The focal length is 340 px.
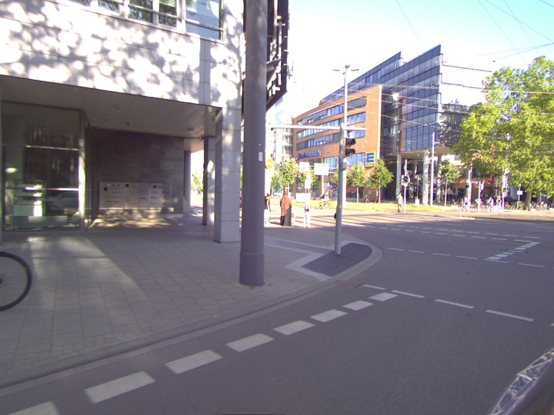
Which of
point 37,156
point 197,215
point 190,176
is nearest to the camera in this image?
point 37,156

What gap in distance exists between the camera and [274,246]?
10074 millimetres

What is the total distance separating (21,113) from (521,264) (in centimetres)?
1513

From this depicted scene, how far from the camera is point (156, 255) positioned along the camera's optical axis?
7.61m

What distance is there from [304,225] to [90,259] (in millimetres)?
12373

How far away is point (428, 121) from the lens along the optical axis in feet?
207

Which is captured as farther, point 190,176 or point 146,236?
point 190,176

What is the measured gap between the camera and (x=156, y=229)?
12.0 m

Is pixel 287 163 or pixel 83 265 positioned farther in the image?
pixel 287 163

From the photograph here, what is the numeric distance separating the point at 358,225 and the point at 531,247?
8.36 meters

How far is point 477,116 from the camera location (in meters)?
49.9

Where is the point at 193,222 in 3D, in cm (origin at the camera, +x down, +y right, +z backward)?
(66, -396, -1592)

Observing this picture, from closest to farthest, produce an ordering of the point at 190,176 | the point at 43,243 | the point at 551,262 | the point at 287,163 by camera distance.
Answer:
the point at 43,243
the point at 551,262
the point at 190,176
the point at 287,163

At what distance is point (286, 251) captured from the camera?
9.31 m

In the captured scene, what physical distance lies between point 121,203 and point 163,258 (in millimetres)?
11211

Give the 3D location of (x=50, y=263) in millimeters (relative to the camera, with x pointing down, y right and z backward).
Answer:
(1027, -4310, -6234)

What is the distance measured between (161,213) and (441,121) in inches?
2218

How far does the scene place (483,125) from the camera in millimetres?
49420

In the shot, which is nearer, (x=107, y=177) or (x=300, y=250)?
(x=300, y=250)

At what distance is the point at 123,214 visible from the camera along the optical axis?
677 inches

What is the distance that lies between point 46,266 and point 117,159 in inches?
477

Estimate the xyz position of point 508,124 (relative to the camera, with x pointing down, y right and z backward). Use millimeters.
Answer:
(-11750, 33615, -52807)

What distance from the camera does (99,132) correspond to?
1642 cm
